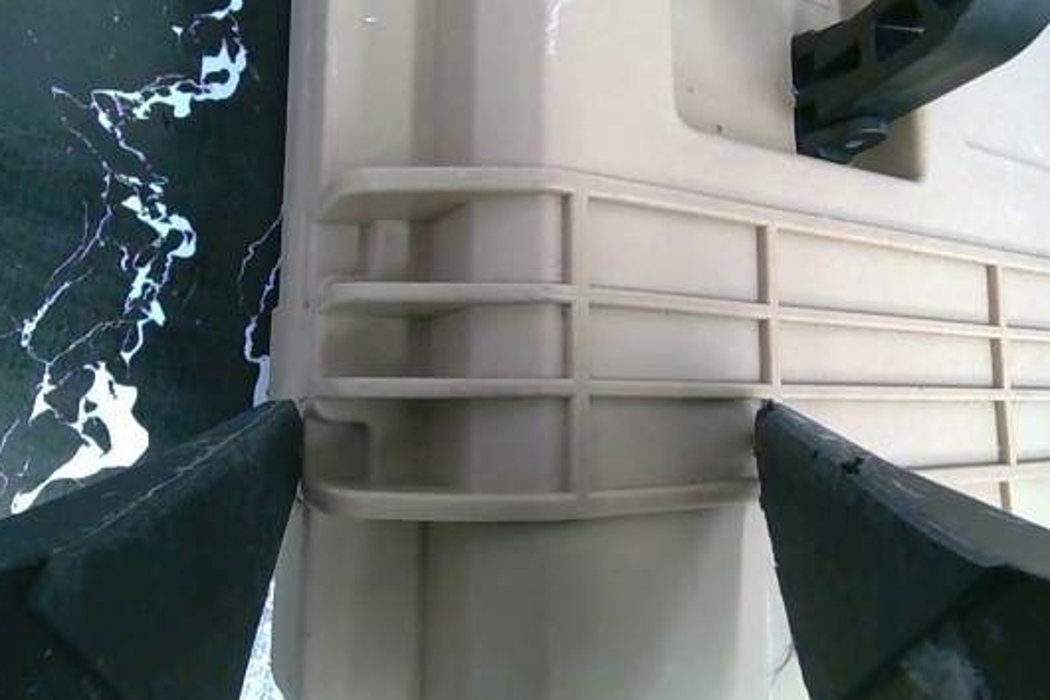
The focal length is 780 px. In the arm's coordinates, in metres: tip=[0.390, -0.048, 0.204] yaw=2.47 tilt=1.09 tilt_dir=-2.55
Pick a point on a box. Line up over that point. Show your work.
Box: at (650, 316)
Where the gripper would land: (522, 422)
Offset right in the image ~ 0.016 m
Offset up in the image ~ 0.019 m
Image right, in the arm's axes = (cos(yaw), sin(yaw)) = (cos(2.47), sin(2.47)) = (-0.783, 0.622)
Image up, in the arm's axes = (-sin(yaw), cos(yaw)) = (-0.622, -0.783)
Move = offset right * image right + offset up * image up = 0.016 * (-0.783, 0.622) + 0.019 * (-0.622, -0.783) = (-0.024, -0.005) m
New position = tip + move = (0.390, -0.048) + (-0.024, -0.005) = (0.366, -0.053) m
Length of the move = sqrt((-0.024)**2 + (-0.005)**2) = 0.025 m
Already lined up (within 0.02 m)? 0.025 >= 0.02, so no
